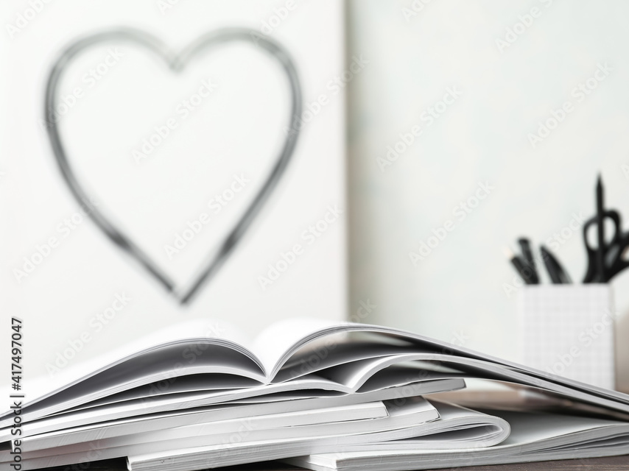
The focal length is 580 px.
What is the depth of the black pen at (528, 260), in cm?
81.3
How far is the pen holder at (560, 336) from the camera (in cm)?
77.0
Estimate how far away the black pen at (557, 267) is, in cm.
79.6
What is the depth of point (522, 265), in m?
0.797
